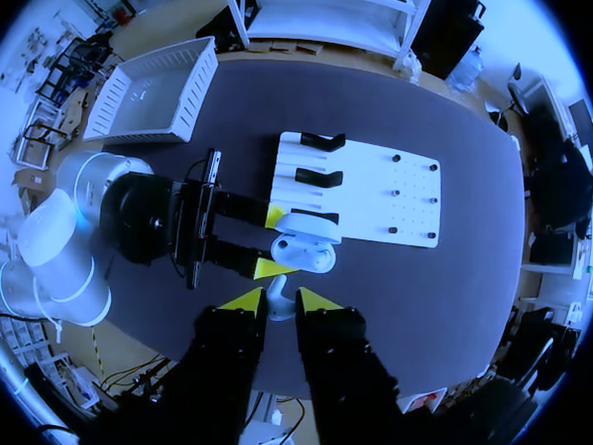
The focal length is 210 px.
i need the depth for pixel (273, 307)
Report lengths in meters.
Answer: It's 0.096 m away.
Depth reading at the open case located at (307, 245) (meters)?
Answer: 0.156 m or so.
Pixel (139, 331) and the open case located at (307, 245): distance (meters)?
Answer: 0.459 m or so.
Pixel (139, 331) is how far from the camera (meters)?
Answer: 0.325 m.
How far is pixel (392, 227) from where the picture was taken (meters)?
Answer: I'd estimate 0.306 m.
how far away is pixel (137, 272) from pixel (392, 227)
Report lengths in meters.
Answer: Roughly 0.483 m in a straight line.
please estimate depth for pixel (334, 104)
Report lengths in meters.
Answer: It's 0.336 m away.
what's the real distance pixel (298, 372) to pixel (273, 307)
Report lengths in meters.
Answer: Estimated: 0.320 m.
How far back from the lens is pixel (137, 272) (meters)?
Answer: 0.329 m.
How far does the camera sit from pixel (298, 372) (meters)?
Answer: The depth is 0.313 m.
